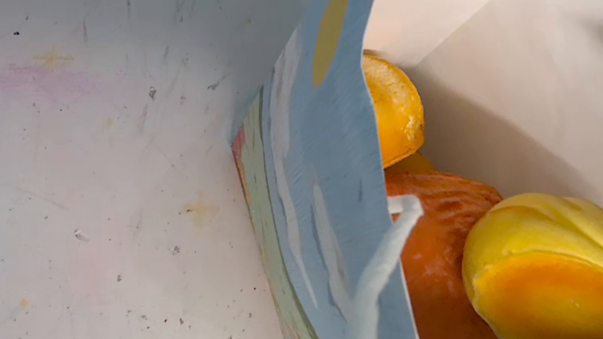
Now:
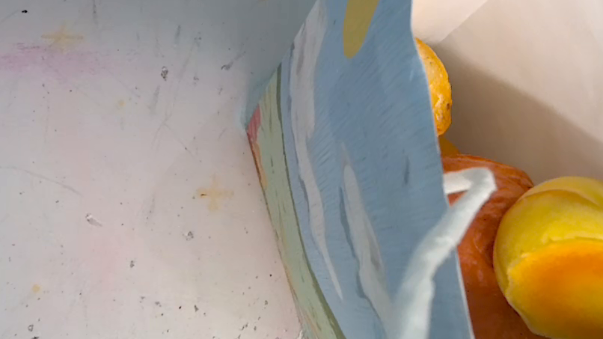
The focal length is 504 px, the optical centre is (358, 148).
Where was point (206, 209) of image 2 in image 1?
[192, 225]
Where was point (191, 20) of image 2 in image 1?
[179, 42]
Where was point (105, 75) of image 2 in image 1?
[95, 94]
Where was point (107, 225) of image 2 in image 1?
[94, 241]
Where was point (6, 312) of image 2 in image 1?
out of view
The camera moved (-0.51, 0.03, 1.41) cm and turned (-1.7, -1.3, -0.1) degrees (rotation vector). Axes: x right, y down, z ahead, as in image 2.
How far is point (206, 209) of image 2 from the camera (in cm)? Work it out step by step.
Match in image 1: (192, 225)
Lens distortion: small, but non-square pixels can throw off triangulation
Depth ≈ 34.1 cm
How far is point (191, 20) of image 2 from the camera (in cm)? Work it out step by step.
Match in image 1: (179, 42)
Lens distortion: small, but non-square pixels can throw off triangulation
Depth ≈ 36.7 cm
